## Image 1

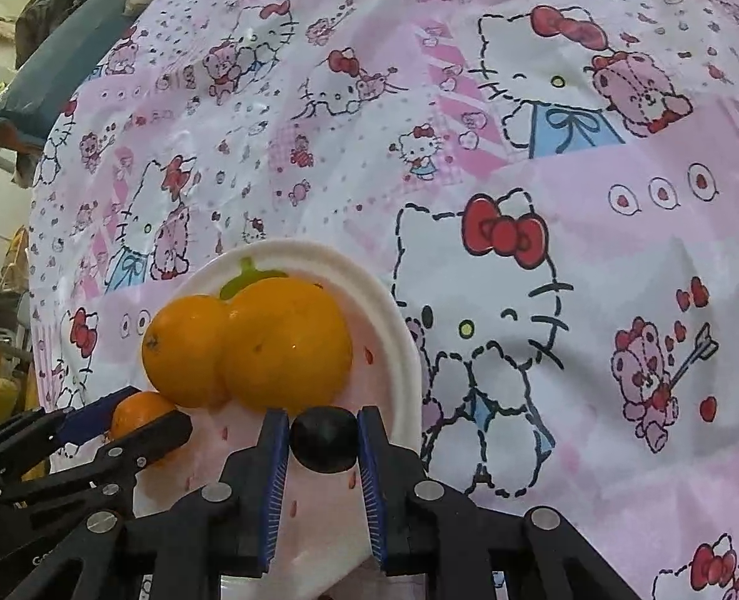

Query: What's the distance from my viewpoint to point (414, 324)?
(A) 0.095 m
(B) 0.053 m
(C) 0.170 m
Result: (C)
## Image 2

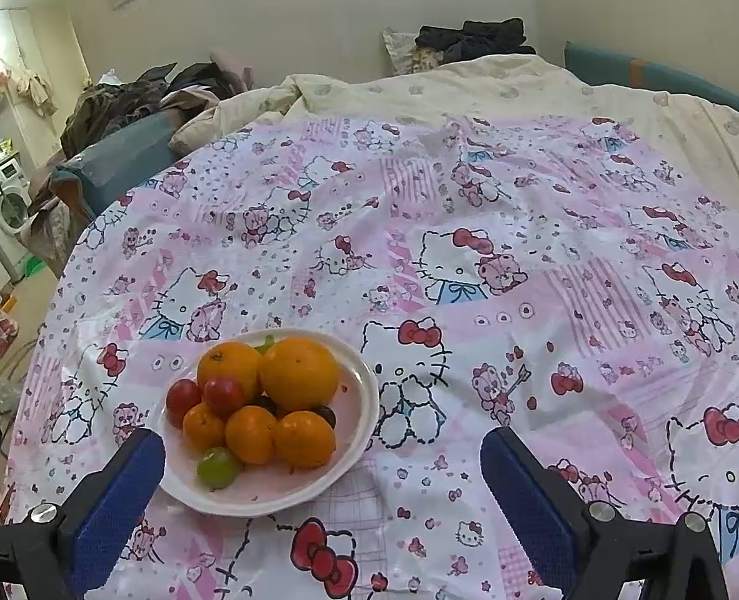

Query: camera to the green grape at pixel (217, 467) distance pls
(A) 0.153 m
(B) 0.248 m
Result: (B)
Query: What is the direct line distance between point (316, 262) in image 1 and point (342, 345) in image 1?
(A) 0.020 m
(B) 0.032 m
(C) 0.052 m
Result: (C)
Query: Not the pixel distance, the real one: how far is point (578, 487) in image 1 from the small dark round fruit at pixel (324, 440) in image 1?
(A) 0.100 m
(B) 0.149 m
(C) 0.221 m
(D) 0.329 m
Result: (A)
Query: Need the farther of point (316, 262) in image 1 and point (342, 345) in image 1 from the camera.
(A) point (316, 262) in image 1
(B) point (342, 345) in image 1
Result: (A)
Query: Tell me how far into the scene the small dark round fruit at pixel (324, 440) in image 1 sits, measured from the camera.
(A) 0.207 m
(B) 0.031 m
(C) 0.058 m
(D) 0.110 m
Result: (D)
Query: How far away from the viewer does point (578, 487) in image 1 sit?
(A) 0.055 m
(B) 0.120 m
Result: (B)
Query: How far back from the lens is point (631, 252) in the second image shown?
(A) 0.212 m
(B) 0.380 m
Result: (B)
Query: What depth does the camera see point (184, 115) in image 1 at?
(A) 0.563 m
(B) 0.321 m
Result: (B)
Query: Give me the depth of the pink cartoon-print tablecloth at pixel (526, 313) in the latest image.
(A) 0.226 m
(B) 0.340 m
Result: (B)
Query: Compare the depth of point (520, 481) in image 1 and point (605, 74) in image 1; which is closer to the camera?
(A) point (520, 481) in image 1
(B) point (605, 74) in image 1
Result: (A)
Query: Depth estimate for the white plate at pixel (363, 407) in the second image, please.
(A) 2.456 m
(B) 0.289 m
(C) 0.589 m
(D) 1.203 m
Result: (B)
